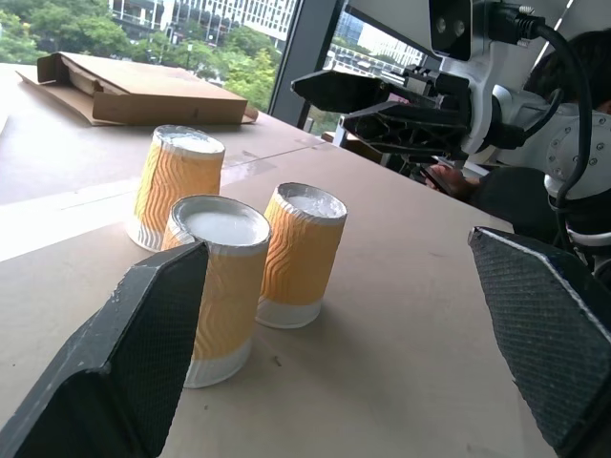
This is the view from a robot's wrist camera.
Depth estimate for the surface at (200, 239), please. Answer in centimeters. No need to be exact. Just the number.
18

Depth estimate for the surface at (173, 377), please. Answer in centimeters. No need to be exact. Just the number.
7

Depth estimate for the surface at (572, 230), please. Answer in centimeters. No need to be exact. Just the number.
34

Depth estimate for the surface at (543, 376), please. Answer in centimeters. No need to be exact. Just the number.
7

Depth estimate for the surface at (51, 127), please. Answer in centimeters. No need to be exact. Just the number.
41

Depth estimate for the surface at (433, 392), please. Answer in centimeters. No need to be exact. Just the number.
26

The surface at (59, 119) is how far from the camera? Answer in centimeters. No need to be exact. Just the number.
44

